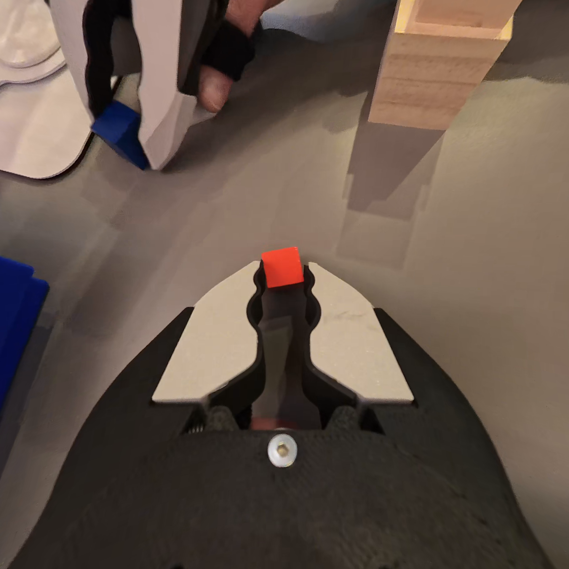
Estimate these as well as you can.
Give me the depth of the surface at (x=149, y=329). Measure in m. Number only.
0.149
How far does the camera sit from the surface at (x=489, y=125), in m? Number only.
0.154
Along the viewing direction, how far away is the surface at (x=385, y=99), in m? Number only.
0.146
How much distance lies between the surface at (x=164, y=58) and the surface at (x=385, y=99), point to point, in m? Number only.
0.125
